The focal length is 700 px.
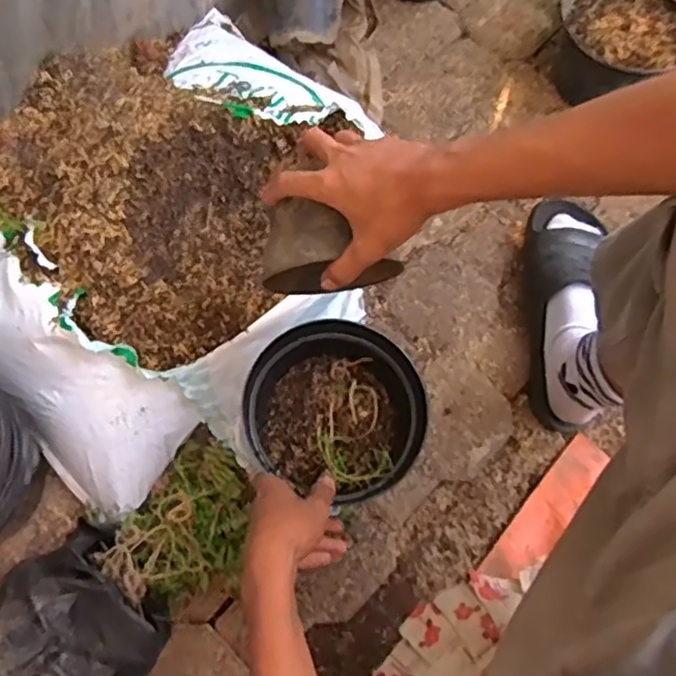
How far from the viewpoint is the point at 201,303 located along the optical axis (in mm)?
691

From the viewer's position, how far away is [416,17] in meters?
0.97

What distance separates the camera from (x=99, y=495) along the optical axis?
27.62 inches

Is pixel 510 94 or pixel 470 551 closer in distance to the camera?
pixel 470 551

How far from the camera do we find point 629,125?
370 mm

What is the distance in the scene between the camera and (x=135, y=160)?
67.5cm

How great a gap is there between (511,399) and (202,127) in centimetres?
45.9

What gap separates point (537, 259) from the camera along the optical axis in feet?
2.66

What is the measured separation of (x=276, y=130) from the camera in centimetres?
76.5

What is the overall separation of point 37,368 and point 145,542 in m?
0.20

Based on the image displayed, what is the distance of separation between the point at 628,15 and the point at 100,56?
2.093 feet

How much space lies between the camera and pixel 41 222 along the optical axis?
2.228 feet

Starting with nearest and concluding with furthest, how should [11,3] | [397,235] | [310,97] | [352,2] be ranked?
[397,235], [11,3], [310,97], [352,2]

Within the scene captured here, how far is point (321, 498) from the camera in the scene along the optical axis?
603 millimetres

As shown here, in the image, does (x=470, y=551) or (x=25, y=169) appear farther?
(x=470, y=551)

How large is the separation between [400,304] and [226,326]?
0.748 ft

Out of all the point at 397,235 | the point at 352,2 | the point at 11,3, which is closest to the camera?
the point at 397,235

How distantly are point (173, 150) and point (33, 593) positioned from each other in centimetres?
44.0

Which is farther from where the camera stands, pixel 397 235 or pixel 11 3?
pixel 11 3

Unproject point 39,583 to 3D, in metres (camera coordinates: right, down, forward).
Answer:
(-0.259, 0.212, 0.609)

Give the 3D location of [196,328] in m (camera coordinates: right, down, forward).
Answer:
(-0.140, -0.010, 0.685)

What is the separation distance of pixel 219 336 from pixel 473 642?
0.35 meters

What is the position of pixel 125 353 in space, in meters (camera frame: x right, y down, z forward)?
(-0.204, 0.015, 0.665)
